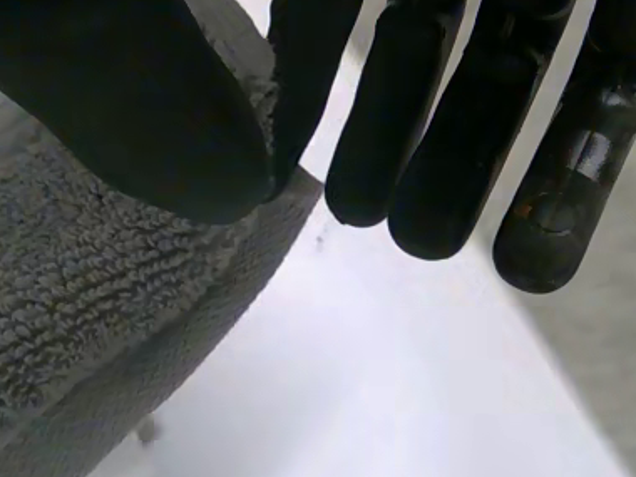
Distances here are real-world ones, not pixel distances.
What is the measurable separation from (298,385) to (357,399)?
5.1 centimetres

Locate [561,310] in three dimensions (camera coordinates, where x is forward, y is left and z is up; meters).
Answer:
(0.686, -0.257, -0.076)

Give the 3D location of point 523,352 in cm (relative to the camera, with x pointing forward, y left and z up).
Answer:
(65.4, -20.7, -11.5)

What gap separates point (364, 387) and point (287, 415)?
3.13 inches

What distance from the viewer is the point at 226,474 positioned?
0.329 m

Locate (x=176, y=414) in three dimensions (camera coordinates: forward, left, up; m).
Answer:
(0.330, 0.071, -0.089)

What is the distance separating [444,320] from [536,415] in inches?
5.25

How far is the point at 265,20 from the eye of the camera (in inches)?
25.53

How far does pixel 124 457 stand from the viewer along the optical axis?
298 millimetres

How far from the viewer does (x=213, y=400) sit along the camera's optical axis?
1.150 feet

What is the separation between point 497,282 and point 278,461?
416 mm

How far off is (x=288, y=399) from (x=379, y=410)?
8.0 cm

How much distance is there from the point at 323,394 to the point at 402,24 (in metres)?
0.307

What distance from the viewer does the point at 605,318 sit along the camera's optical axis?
2.174ft

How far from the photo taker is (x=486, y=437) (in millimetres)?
518

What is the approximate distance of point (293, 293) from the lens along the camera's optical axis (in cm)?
45.0

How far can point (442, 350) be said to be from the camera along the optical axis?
54.3 centimetres

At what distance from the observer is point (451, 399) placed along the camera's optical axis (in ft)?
1.678
